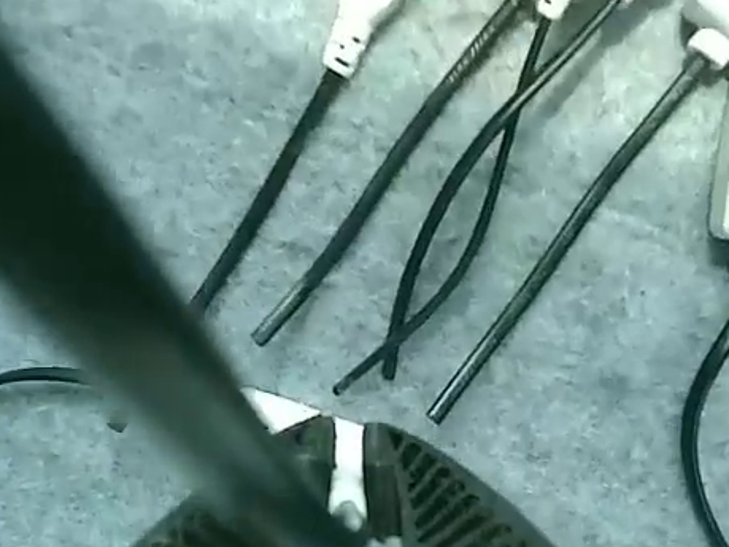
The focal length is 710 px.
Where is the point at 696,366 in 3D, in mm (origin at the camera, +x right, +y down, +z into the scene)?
(100, 28, 211)

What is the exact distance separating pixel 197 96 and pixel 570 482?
167mm

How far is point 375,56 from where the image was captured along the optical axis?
221 mm

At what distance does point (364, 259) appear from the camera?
0.736ft

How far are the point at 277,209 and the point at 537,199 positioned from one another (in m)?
0.081

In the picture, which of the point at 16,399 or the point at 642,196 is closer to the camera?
the point at 642,196

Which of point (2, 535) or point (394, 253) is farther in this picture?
point (2, 535)

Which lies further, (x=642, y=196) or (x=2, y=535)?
(x=2, y=535)

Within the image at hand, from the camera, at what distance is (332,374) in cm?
22.8

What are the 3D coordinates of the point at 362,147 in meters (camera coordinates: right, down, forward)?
(0.000, -0.039, 0.223)

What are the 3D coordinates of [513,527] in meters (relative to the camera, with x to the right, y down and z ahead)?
(0.021, 0.035, 0.097)

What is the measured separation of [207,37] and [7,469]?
0.157m

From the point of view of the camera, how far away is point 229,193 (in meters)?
0.229

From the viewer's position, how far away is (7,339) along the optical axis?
24.3 cm

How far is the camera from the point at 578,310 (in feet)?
0.706

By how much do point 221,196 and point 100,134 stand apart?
0.142ft

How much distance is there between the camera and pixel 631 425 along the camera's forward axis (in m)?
0.214

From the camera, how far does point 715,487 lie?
211 millimetres

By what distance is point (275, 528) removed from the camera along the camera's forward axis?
100mm

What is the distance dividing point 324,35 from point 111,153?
77 millimetres

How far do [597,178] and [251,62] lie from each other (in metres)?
0.111
